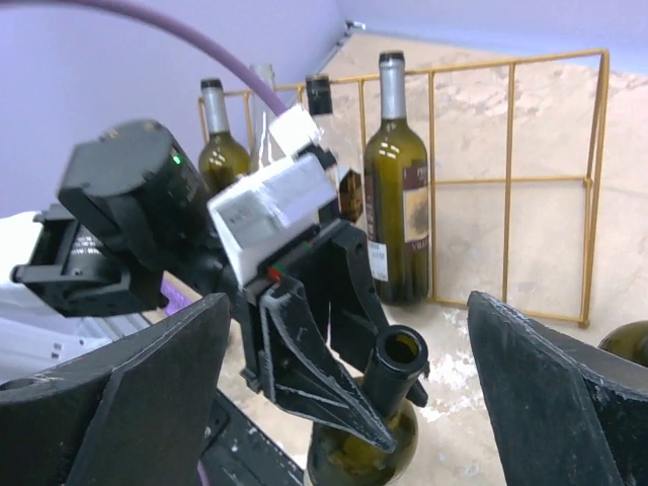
Q: How far back from the lens is the held bottle at pixel (387, 376)? In millimetres, please.
A: 236
Q: How far back from the lens is the surface at (291, 137)? In millimetres, please.
A: 211
Q: How far back from the lens is the surface at (647, 394)? In millimetres, please.
A: 62
Q: How far back from the lens is the surface at (587, 338)? In millimetres, please.
A: 463
Q: How far back from the lens is the surface at (392, 372)? In millimetres, please.
A: 232
Q: How far back from the lens is the surface at (355, 333)? In millimetres, please.
A: 278
Q: Distance from camera: which is greater, the surface at (42, 265) or the surface at (292, 331)?
A: surface at (42, 265)
Q: The surface at (647, 394) is how far from the held bottle at pixel (387, 376)? In millimetres, please.
A: 181
